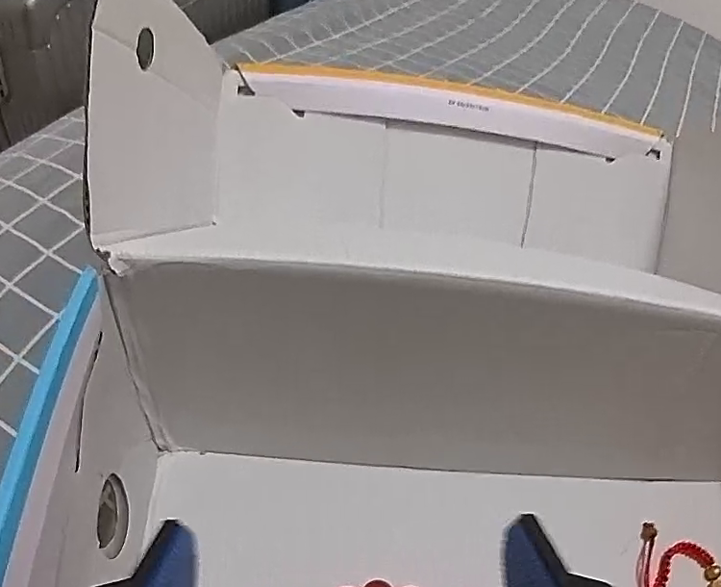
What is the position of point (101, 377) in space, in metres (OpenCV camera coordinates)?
(-0.088, 0.027, 0.187)

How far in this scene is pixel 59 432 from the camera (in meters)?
0.15

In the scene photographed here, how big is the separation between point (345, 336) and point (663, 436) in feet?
0.54

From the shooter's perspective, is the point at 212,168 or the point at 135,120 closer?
the point at 135,120

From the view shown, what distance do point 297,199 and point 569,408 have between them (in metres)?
0.24

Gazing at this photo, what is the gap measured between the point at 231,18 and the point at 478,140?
0.56 m

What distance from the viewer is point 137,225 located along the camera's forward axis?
8.61 inches

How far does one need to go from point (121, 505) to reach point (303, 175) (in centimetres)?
26.1

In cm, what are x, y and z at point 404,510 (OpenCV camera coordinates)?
(2.0, 9.8, 25.5)

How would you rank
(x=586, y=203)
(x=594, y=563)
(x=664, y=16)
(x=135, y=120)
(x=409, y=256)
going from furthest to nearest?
1. (x=664, y=16)
2. (x=586, y=203)
3. (x=594, y=563)
4. (x=135, y=120)
5. (x=409, y=256)

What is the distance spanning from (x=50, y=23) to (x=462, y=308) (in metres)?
0.58

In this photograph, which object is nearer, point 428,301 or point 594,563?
point 428,301

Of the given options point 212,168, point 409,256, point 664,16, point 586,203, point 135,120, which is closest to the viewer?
point 409,256

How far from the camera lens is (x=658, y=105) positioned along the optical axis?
0.74 m

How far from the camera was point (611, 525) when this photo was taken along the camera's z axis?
25.7 centimetres

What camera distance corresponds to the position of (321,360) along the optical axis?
221 millimetres

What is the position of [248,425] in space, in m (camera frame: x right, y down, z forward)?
(-0.049, 0.057, 0.249)

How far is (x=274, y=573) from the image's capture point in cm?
22.6

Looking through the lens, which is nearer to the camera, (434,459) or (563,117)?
(434,459)

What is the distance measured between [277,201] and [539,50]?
59.5cm

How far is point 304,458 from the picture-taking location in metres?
0.27

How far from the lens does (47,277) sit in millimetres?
337

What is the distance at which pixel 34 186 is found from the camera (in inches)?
15.85
